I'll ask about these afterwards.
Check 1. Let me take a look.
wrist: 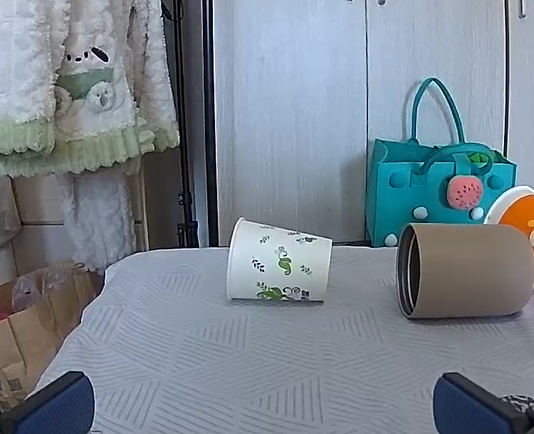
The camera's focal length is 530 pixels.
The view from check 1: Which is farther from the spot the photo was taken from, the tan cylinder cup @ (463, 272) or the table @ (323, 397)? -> tan cylinder cup
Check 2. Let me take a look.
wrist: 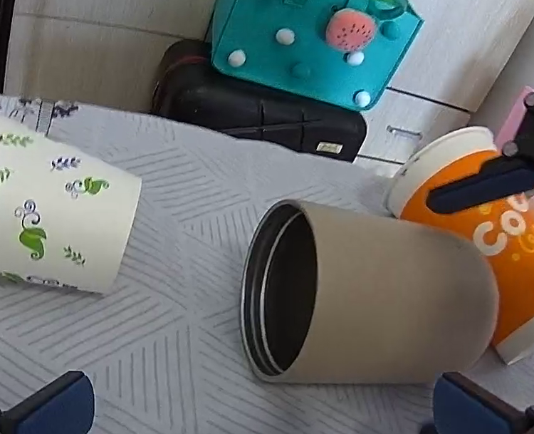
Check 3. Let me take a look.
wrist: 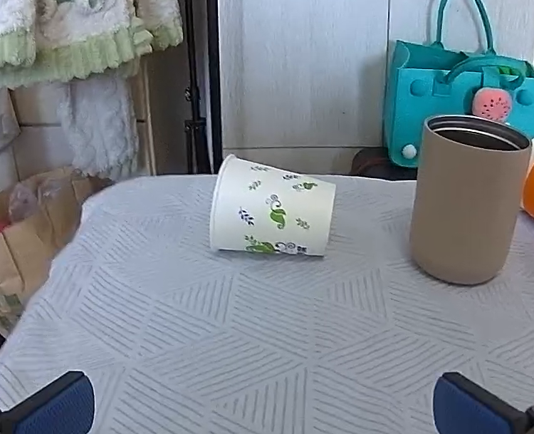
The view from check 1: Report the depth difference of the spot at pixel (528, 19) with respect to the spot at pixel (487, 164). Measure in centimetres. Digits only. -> 14.5
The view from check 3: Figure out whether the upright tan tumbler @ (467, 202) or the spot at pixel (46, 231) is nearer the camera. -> upright tan tumbler @ (467, 202)
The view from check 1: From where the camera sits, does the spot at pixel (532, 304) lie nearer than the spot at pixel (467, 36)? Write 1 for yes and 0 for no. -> 1
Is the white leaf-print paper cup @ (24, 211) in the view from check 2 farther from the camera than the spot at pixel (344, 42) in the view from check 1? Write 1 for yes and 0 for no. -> 0
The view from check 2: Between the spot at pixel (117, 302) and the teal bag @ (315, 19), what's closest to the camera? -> spot at pixel (117, 302)
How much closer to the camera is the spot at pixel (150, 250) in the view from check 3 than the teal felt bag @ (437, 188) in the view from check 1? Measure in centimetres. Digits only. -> 58.9
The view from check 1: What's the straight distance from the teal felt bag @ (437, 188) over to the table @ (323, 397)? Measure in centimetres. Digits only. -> 75.5
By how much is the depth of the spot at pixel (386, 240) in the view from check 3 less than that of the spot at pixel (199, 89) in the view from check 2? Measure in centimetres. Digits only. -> 38.1
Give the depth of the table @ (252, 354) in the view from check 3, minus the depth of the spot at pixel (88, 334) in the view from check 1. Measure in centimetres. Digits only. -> -7.8
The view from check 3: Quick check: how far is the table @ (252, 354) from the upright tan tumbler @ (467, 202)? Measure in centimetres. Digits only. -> 16.2
